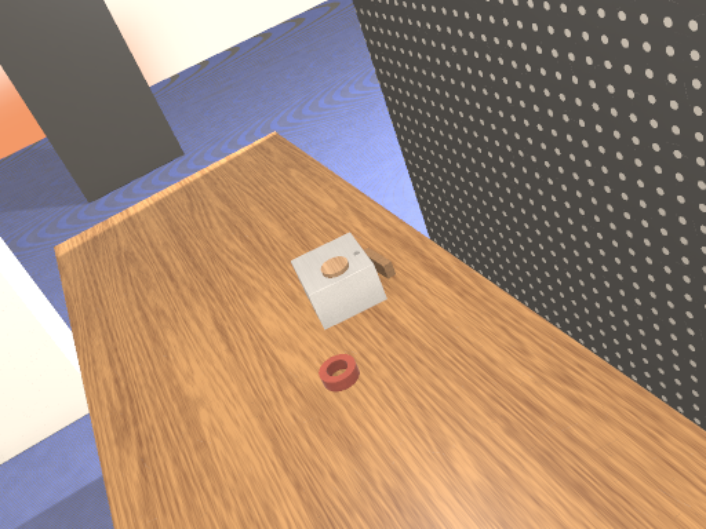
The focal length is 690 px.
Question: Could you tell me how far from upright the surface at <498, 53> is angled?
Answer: 0 deg.

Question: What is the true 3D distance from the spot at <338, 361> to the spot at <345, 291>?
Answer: 0.12 m.

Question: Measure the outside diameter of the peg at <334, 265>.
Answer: 0.04 m.

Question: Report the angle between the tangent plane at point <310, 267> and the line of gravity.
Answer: 90 deg.

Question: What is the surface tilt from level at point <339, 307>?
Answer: 90 deg.

